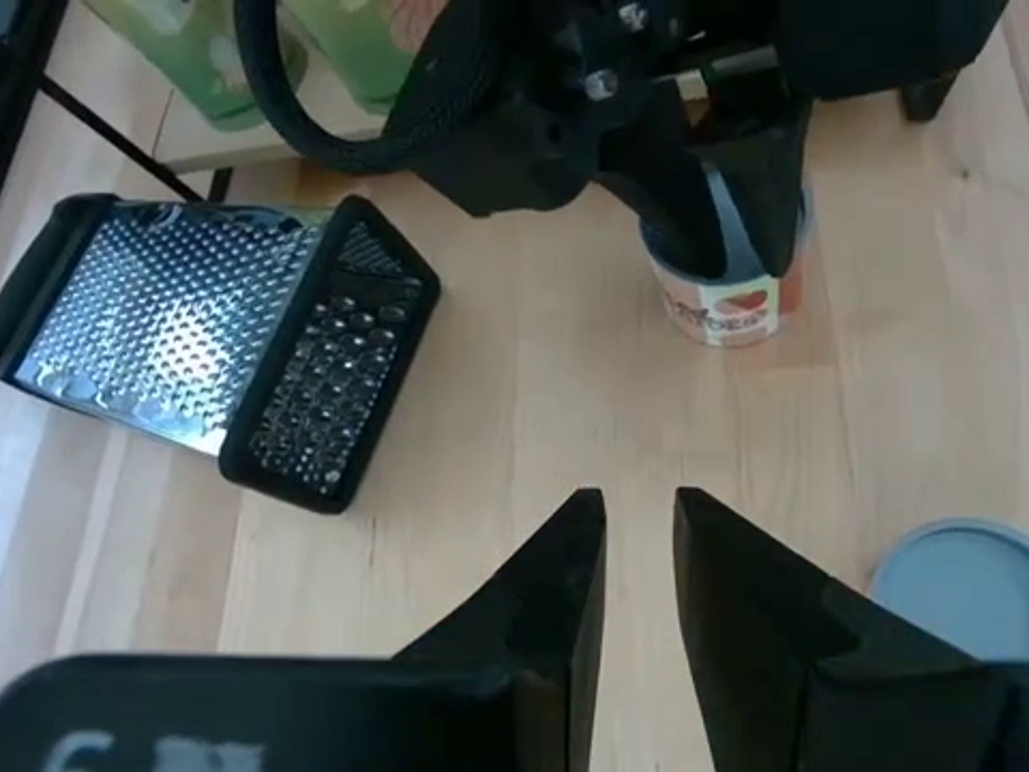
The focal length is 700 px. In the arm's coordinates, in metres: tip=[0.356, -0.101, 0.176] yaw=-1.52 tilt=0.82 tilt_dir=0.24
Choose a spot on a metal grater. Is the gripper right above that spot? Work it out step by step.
Metal grater: at (151, 339)
Where the gripper would land: (694, 642)
Offset right in the picture ~ -0.222 m
Offset up in the picture ~ 0.123 m
Picture right, in the arm's axes = (cos(yaw), sin(yaw)) = (cos(-1.52), sin(-1.52)) = (0.051, -0.999)
Picture up, in the arm's axes = (-sin(yaw), cos(yaw)) = (0.999, 0.051)
Move = offset right * picture right + offset up * picture up = -0.222 * (0.051, -0.999) + 0.123 * (0.999, 0.051) = (0.112, 0.228) m
Target = tip + move = (0.356, -0.101) + (0.112, 0.228) = (0.468, 0.127) m
Distance to move = sqrt(0.112**2 + 0.228**2) = 0.254 m
Lined up (within 0.02 m)? 0.254 >= 0.02, so no
